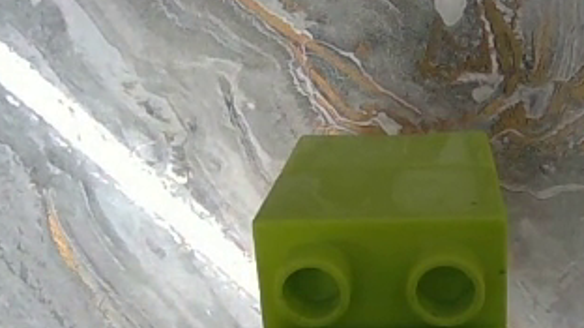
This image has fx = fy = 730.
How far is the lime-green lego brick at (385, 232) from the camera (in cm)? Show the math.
Actual size ≈ 3.1 cm
Edges: (255, 237), (506, 229)
Size in pixels = √((506 − 255)² + (237 − 229)²) = 251 px
Depth = focal length × actual size ÷ size in pixels = 730 × 3.1 ÷ 251 = 9.0 cm
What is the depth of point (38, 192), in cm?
17.7
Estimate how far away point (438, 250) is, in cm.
8.9
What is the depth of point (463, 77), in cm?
16.1
